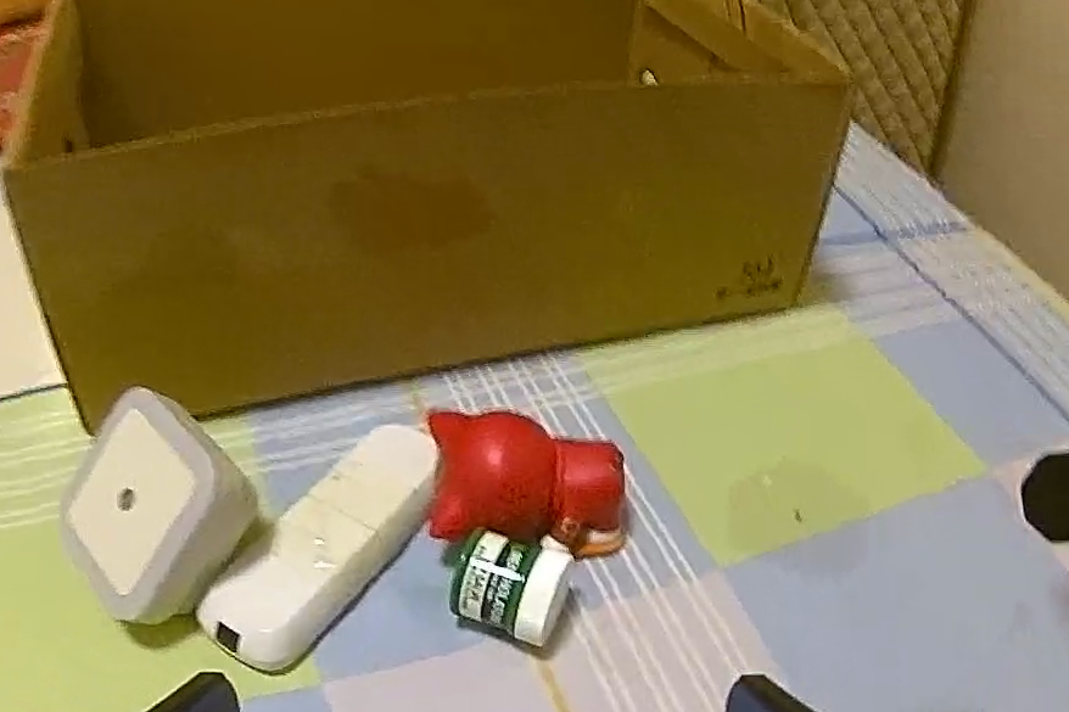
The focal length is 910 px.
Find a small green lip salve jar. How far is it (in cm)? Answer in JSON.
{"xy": [510, 587], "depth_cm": 27.9}
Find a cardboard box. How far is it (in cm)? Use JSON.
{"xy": [295, 169], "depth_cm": 28.7}
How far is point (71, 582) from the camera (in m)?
0.302
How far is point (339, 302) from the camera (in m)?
0.336
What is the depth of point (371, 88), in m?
0.487
